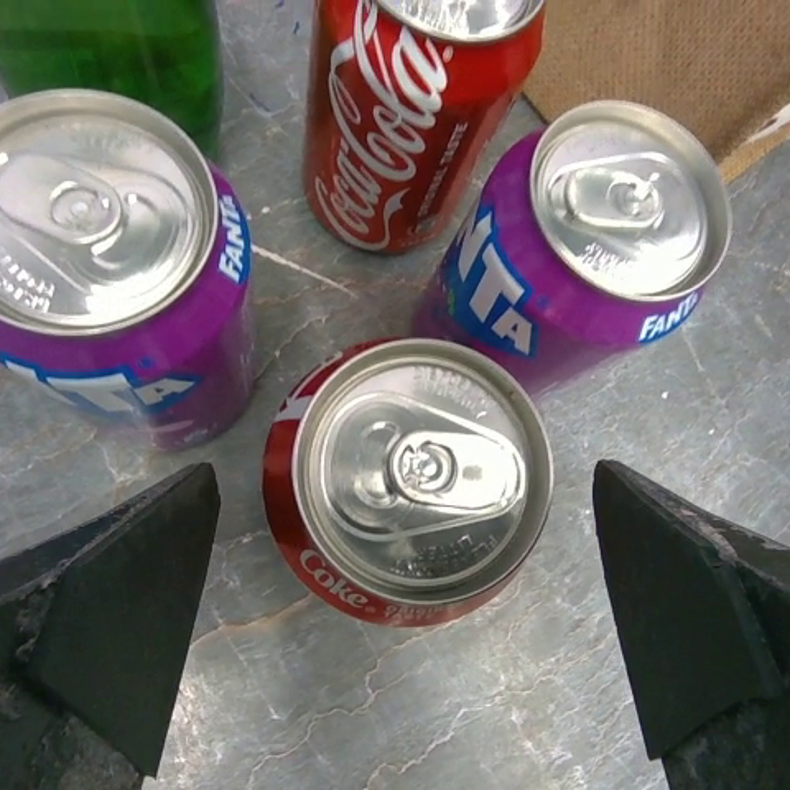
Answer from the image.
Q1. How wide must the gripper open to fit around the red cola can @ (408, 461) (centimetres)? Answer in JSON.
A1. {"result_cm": 6.3}

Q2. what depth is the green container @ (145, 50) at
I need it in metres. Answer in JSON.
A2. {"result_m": 0.174}

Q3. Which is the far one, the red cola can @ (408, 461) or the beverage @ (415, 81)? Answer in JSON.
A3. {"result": "beverage"}

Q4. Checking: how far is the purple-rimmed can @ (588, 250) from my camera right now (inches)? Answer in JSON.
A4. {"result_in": 6.0}

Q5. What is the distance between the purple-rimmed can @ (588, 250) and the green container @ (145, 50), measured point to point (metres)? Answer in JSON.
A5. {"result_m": 0.131}

